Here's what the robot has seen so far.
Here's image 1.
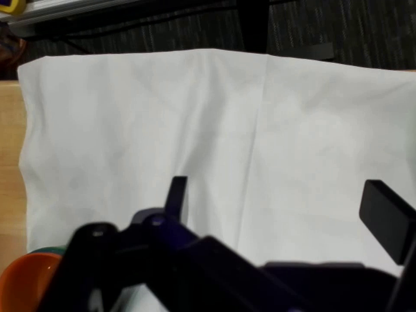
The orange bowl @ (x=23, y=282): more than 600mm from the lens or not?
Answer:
No
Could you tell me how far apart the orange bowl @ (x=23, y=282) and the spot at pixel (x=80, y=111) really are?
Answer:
Roughly 192mm
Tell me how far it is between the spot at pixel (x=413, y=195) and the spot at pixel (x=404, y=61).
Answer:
Roughly 1202mm
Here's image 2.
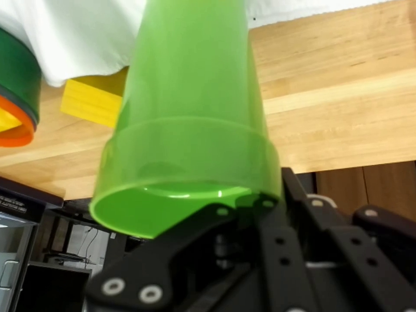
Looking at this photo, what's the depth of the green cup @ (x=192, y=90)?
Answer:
Roughly 133mm
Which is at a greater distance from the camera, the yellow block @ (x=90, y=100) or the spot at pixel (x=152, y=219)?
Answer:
The yellow block @ (x=90, y=100)
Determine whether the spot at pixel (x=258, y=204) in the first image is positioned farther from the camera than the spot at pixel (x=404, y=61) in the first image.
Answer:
No
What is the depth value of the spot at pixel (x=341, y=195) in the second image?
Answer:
Roughly 2346mm
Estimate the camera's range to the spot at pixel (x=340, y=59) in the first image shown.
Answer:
Roughly 1306mm
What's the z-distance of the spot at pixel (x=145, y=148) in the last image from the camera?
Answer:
Roughly 120mm
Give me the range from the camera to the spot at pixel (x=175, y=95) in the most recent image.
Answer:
Roughly 132mm
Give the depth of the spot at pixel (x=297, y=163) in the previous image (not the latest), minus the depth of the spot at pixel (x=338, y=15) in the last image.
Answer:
103mm
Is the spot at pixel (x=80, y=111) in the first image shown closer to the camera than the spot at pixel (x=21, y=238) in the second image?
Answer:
Yes
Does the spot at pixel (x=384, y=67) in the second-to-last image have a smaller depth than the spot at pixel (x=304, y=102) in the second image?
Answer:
No
